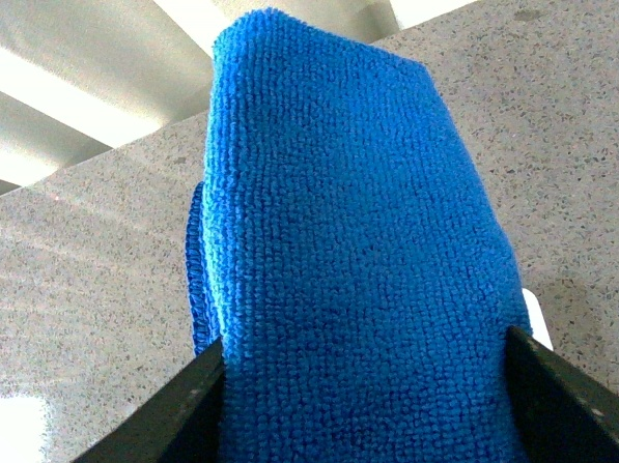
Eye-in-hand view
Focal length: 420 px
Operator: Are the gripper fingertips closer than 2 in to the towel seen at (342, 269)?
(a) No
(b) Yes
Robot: (b) Yes
